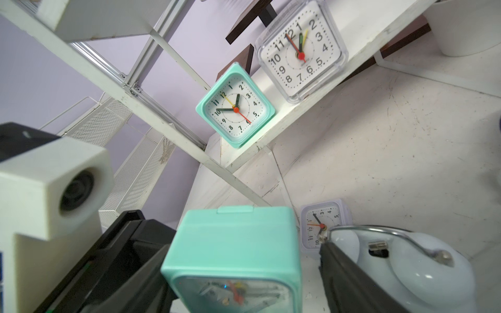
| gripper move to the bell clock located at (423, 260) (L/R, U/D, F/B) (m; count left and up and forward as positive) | (-0.100, -0.009, 0.003) |
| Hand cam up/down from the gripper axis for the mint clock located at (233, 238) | up |
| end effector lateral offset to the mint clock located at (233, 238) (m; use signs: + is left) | 0.007 |
